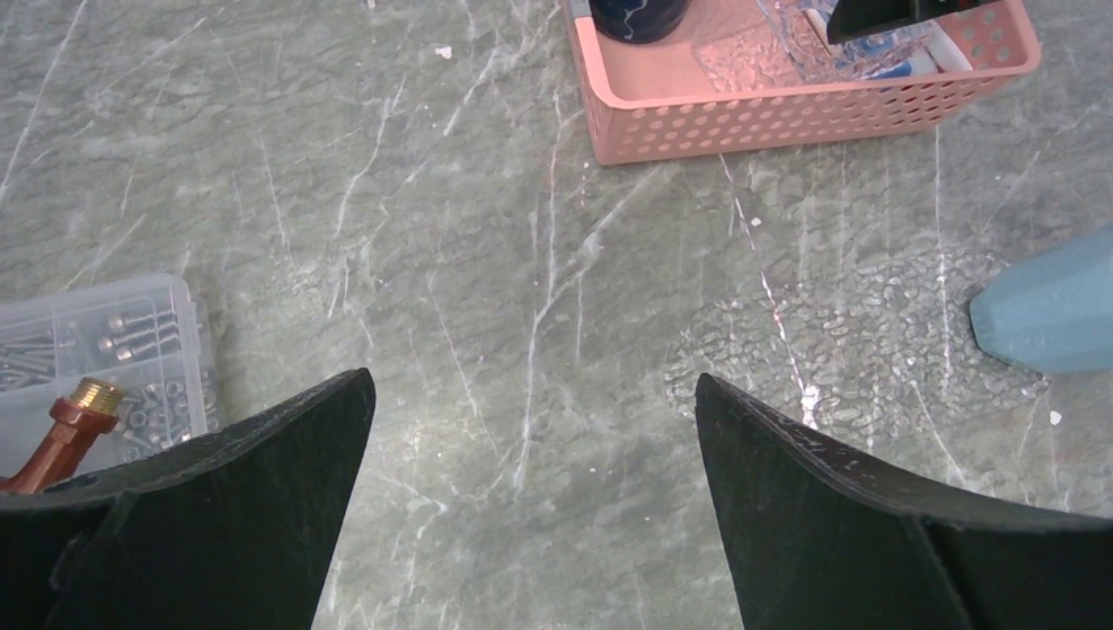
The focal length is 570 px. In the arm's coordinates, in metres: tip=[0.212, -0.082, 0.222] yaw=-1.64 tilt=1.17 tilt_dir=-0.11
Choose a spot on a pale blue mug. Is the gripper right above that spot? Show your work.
Pale blue mug: at (1050, 302)
Spot straight below the gripper: (510, 442)
Offset right in the image ~ 0.305 m
Offset up in the image ~ 0.077 m
Image right, in the arm's axes = (cos(yaw), sin(yaw)) = (cos(-1.64), sin(-1.64)) = (-0.069, -0.998)
Image up, in the arm's axes = (-sin(yaw), cos(yaw)) = (0.998, -0.069)
Move = offset right * image right + offset up * image up = 0.305 * (-0.069, -0.998) + 0.077 * (0.998, -0.069) = (0.056, -0.310) m
New position = tip + move = (0.212, -0.082) + (0.056, -0.310) = (0.268, -0.392) m
Length of the move = sqrt(0.056**2 + (-0.310)**2) = 0.315 m
Lined up (within 0.02 m)? 0.315 >= 0.02, so no
